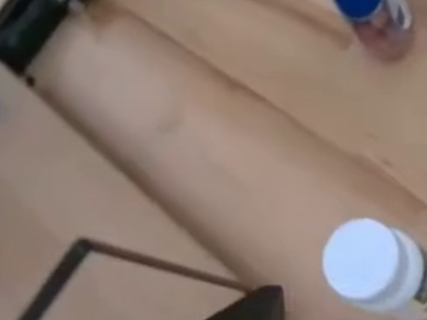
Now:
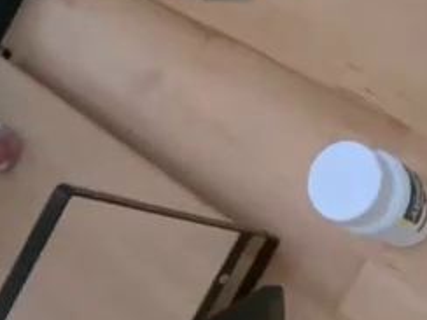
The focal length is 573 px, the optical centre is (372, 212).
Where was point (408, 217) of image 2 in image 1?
[418, 298]
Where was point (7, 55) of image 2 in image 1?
[31, 82]
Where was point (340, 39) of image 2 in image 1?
[364, 108]
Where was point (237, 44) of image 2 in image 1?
[261, 100]
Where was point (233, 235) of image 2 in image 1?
[239, 294]
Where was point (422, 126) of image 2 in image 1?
out of view
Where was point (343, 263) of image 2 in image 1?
out of view
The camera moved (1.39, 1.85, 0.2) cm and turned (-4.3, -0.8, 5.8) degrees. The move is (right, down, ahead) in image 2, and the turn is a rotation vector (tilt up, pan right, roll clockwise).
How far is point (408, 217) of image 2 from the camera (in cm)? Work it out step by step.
In image 1: (418, 298)
Lens distortion: small
Without the rotation = (418, 298) rotated by (4.3, 0.8, -5.8) degrees = (432, 249)
Shift in y = 249 - 217 = 32 px
Pixels from centre = 249 - 212 = 37 px
Depth = (focal length · move down - pixels from centre · move ahead) / shift = (573 · 1.85 - 37 · 0.2) / 32 = (1060.05 - 7.4) / 32 = 1052.65 / 32 = 32.9 cm
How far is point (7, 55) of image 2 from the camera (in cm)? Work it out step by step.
In image 1: (31, 82)
Lens distortion: too large to triangulate
Depth by eye ≈ 59.2 cm
